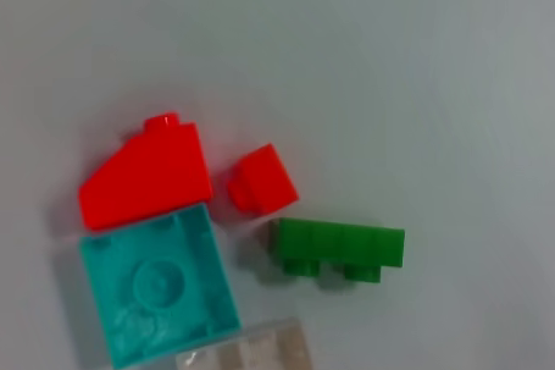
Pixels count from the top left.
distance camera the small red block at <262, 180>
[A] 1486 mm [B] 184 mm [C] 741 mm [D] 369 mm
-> B
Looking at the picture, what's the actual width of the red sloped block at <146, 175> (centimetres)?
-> 2.0 cm
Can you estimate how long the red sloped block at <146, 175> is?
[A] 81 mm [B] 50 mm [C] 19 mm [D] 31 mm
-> D
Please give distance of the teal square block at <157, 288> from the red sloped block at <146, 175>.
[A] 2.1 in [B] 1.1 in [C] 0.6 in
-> B
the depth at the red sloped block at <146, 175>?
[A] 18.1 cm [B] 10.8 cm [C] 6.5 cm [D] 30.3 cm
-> A
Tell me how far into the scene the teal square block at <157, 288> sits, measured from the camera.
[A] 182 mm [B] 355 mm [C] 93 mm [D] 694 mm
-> A
